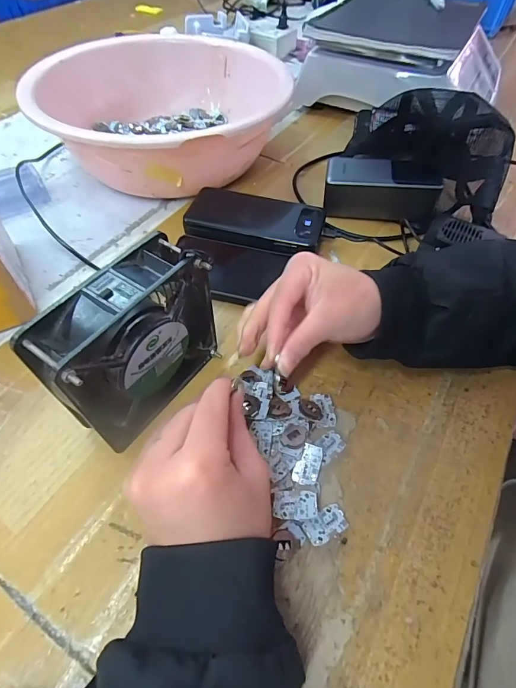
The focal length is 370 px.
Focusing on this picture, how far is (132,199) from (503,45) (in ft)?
3.39

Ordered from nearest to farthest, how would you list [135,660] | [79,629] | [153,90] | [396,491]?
[135,660], [79,629], [396,491], [153,90]

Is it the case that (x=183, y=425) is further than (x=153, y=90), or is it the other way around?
(x=153, y=90)

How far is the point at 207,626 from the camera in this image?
0.560ft

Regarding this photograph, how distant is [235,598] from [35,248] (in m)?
0.41

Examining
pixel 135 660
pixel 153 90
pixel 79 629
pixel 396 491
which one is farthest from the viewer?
pixel 153 90

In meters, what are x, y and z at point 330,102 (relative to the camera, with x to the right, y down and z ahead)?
(0.122, -0.407, 0.614)

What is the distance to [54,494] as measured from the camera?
261mm

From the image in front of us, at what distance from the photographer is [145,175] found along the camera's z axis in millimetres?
412

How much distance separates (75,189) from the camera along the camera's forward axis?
48.7 cm

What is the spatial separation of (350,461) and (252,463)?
0.314 feet

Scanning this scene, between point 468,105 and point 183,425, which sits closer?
point 183,425

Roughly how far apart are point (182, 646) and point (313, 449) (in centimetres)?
14.2

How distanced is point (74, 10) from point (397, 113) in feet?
3.07

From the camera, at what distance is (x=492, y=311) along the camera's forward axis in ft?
0.92

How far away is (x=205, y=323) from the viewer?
300 millimetres

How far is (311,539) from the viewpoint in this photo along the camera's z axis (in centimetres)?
24.1

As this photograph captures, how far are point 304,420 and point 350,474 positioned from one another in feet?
0.17

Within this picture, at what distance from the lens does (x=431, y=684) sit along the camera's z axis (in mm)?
206

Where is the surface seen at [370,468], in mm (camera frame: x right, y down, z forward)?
(85, 95, 276)

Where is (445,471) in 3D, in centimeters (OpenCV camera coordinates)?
(14.2, 9.7, 27.5)

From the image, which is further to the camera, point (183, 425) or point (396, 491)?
point (396, 491)

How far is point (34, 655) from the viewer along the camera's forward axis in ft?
0.69
